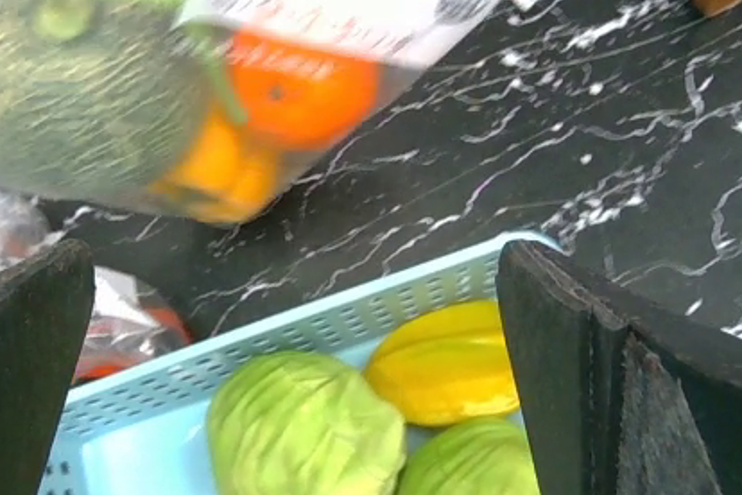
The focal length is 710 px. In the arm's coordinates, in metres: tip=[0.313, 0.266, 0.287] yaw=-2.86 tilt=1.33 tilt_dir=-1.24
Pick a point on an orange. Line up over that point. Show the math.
Orange: at (303, 97)
Going straight down, the gripper lands at: (390, 396)
Error right in the picture ~ -0.020 m
Error up in the picture ~ 0.103 m
Picture right, in the arm's axes = (cos(yaw), sin(yaw)) = (cos(-2.86), sin(-2.86)) = (-0.961, -0.278)
Picture up, in the arm's axes = (-sin(yaw), cos(yaw)) = (0.278, -0.961)
Move = error right * picture right + error up * picture up = -0.020 * (-0.961, -0.278) + 0.103 * (0.278, -0.961) = (0.048, -0.093) m
Goal = tip + move = (0.313, 0.266) + (0.048, -0.093) = (0.361, 0.173) m
Distance to move = sqrt(0.048**2 + (-0.093)**2) = 0.105 m
Lined up already (within 0.02 m)? 0.105 >= 0.02, so no
